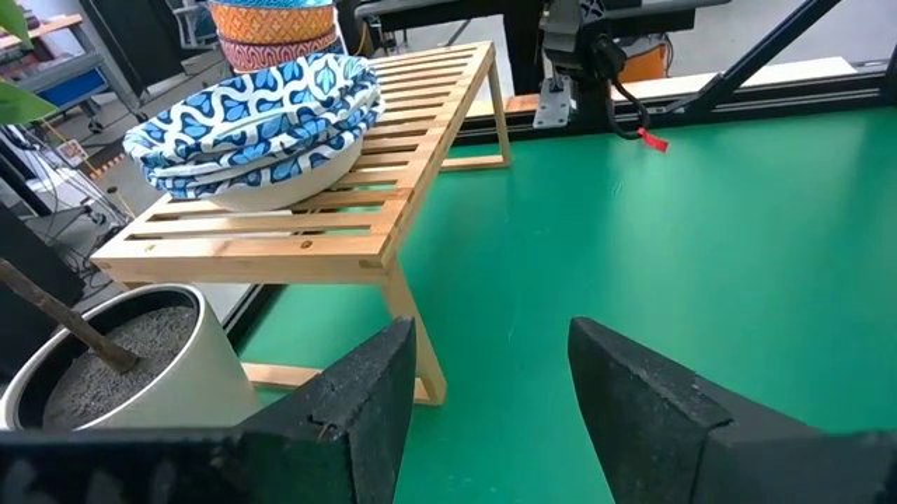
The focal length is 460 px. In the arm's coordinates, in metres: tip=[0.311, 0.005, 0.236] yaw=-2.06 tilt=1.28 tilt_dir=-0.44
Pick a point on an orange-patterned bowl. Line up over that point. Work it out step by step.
Orange-patterned bowl: pixel (269, 25)
Spot straight below the gripper: below the picture
Error right in the picture ≈ -0.167 m
Error up in the picture ≈ 0.370 m
Picture right, in the arm's axes = (cos(yaw), sin(yaw)) = (cos(-2.06), sin(-2.06)) = (-0.470, -0.883)
Picture up, in the arm's axes = (-sin(yaw), cos(yaw)) = (0.883, -0.470)
Move = error right · picture right + error up · picture up = -0.167 · (-0.470, -0.883) + 0.370 · (0.883, -0.470) = (0.405, -0.026) m
New position = tip + move = (0.311, 0.005) + (0.405, -0.026) = (0.716, -0.021) m
Length of the move = √(0.405² + (-0.026)²) = 0.406 m
Lined up already (within 0.02 m)? 0.406 ≥ 0.02, so no
